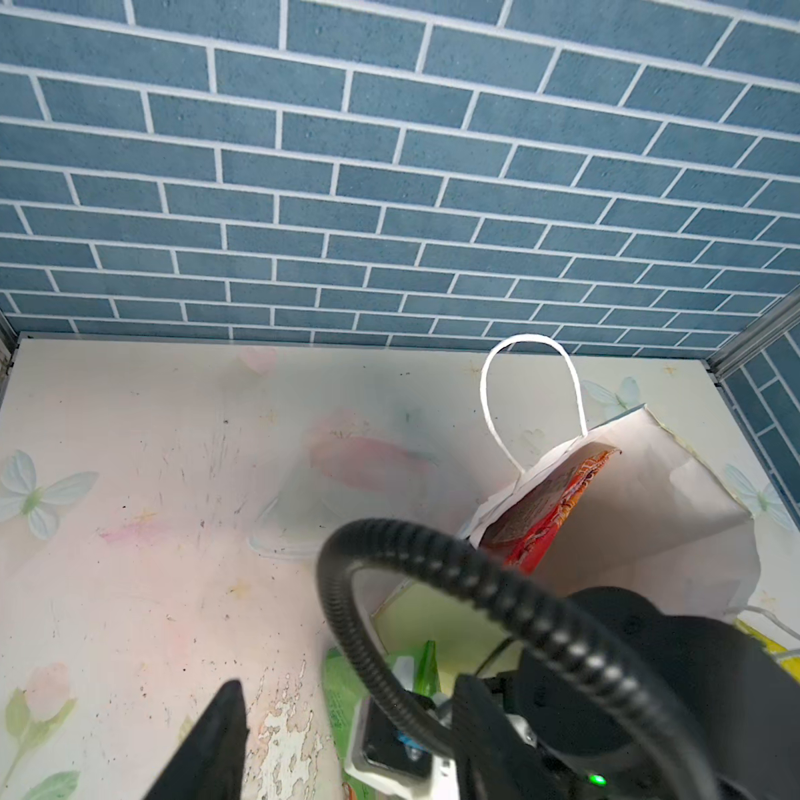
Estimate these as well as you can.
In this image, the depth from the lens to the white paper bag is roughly 39.7 cm.
